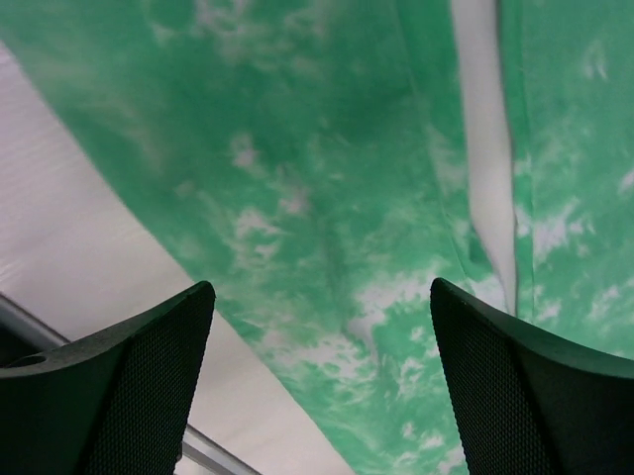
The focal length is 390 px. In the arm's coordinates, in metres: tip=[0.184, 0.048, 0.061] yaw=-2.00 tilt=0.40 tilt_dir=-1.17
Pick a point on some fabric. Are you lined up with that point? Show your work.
Fabric: pixel (327, 178)
Where the gripper would land: (294, 230)
Offset right in the image ≈ 0.019 m
Offset up in the image ≈ 0.022 m
Image right, in the arm's axes = (cos(yaw), sin(yaw)) = (cos(-2.00), sin(-2.00)) = (-0.416, -0.909)
Image up, in the arm's axes = (-sin(yaw), cos(yaw)) = (0.909, -0.416)
Move = offset right · image right + offset up · image up = 0.019 · (-0.416, -0.909) + 0.022 · (0.909, -0.416) = (0.012, -0.026) m
Target = tip + move = (0.184, 0.048) + (0.012, -0.026) = (0.196, 0.022) m
Distance to move = √(0.012² + (-0.026)²) = 0.029 m
Lined up (within 0.02 m)? 0.029 ≥ 0.02, so no
